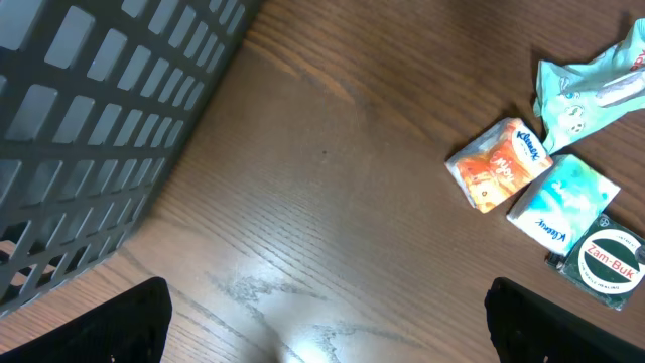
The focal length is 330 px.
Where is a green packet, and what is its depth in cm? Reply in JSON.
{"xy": [603, 267], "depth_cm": 27.7}
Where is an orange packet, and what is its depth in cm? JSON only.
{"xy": [502, 160], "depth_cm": 27.2}
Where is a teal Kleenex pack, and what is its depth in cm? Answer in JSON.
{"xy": [565, 200], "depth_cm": 27.2}
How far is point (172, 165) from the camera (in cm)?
31.8
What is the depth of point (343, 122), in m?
0.313
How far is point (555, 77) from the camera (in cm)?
26.8
